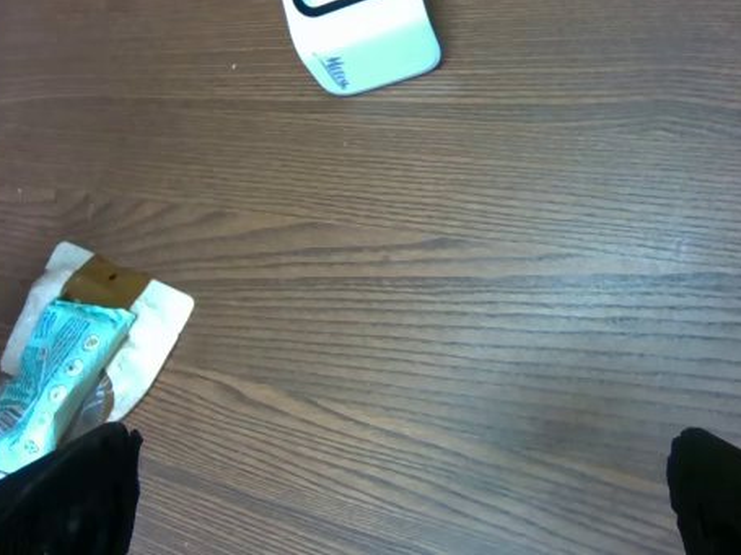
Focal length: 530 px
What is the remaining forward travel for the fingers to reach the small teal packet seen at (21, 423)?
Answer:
0.206 m.
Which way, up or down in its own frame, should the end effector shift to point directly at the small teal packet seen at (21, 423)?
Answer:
Down.
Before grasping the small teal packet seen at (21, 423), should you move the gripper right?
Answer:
No.
